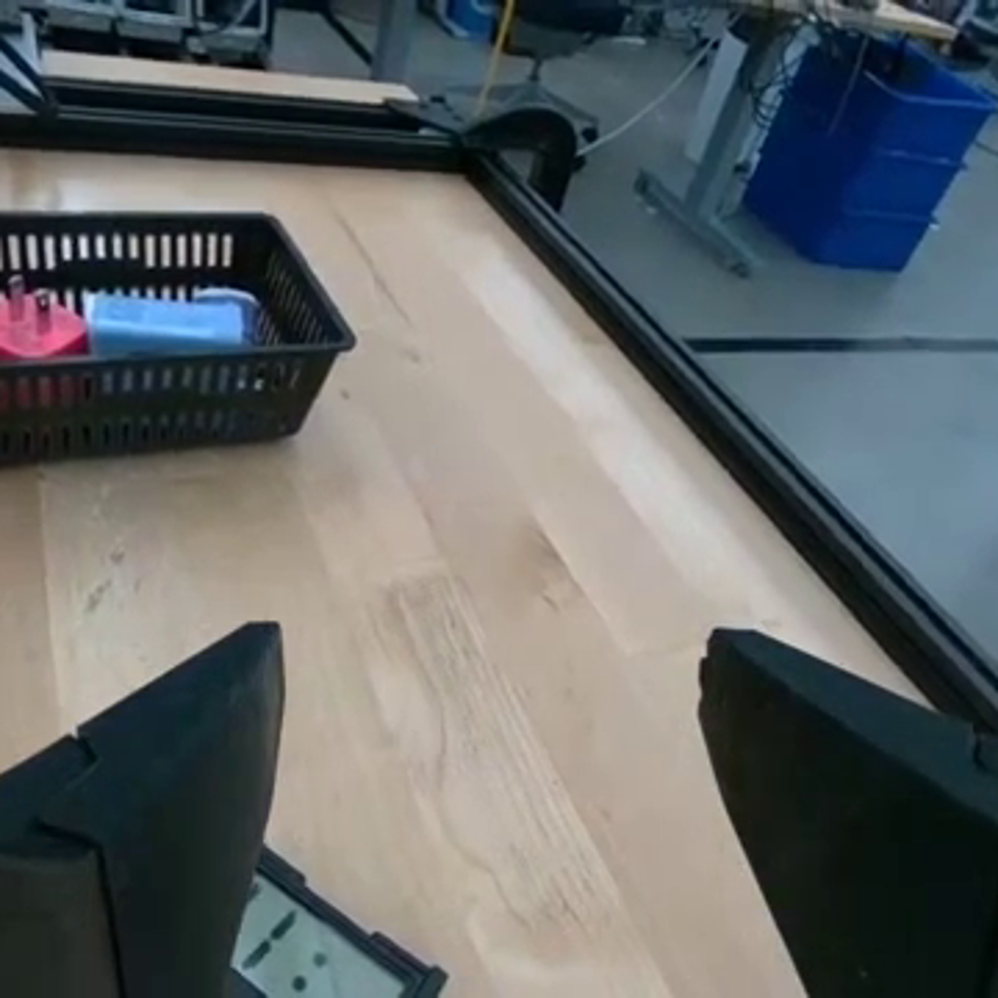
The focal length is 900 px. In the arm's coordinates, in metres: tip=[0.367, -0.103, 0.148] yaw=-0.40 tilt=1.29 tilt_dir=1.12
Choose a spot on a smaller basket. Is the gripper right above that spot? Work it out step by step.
Smaller basket: at (84, 406)
Going straight down, the gripper lands: below the picture
Gap right in the picture ≈ -0.106 m
Gap up in the picture ≈ 0.194 m
Picture right, in the arm's axes = (cos(yaw), sin(yaw)) = (cos(-0.40), sin(-0.40)) = (0.921, -0.389)
Picture up, in the arm's axes = (-sin(yaw), cos(yaw)) = (0.389, 0.921)
Move = gap right · picture right + gap up · picture up = -0.106 · (0.921, -0.389) + 0.194 · (0.389, 0.921) = (-0.022, 0.220) m
New position = tip + move = (0.367, -0.103) + (-0.022, 0.220) = (0.345, 0.117) m
Length of the move = √((-0.022)² + 0.220²) = 0.221 m
Lined up (within 0.02 m)? 0.221 ≥ 0.02, so no
